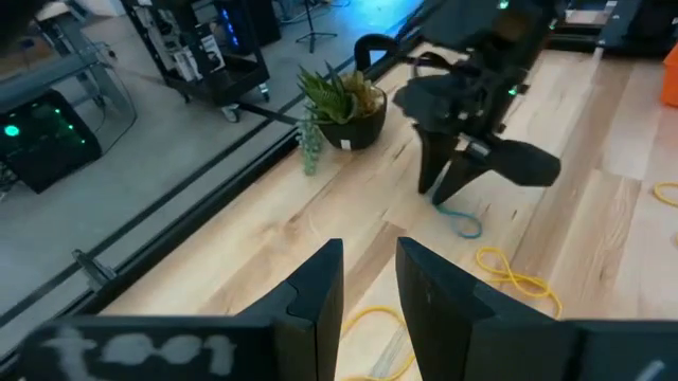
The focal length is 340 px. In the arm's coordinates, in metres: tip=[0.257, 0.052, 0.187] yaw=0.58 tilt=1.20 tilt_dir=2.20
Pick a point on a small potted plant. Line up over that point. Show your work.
Small potted plant: pixel (346, 105)
Where the gripper would land: below the picture
Gap right in the picture: about -0.019 m
Gap up in the picture: about 0.319 m
Picture right, in the arm's axes = (cos(yaw), sin(yaw)) = (cos(0.58), sin(0.58)) = (0.836, 0.548)
Picture up, in the arm's axes = (-sin(yaw), cos(yaw)) = (-0.548, 0.836)
Move = gap right * picture right + gap up * picture up = -0.019 * (0.836, 0.548) + 0.319 * (-0.548, 0.836) = (-0.191, 0.256) m
New position = tip + move = (0.257, 0.052) + (-0.191, 0.256) = (0.066, 0.308) m
Length of the move = sqrt((-0.191)^2 + 0.256^2) = 0.319 m
Lined up before moving (within 0.02 m)? 0.319 >= 0.02, so no
